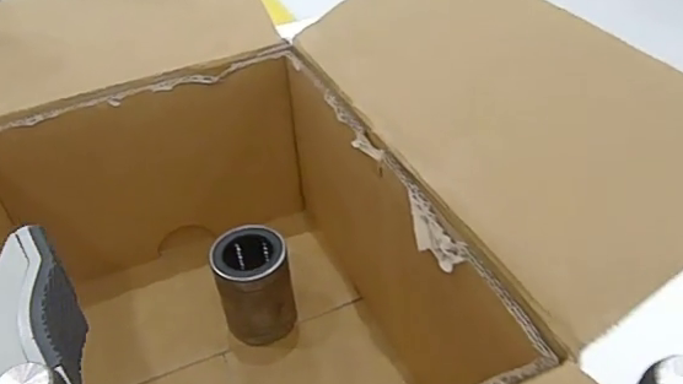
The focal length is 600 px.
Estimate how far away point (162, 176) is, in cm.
46.0
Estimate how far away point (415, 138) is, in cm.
31.8
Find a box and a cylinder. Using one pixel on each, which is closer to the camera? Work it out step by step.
Box: pixel (479, 177), depth ≈ 28.4 cm
Cylinder: pixel (249, 266), depth ≈ 42.0 cm
Compare the depths: 28.4 < 42.0
Closer: box
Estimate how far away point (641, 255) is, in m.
0.23
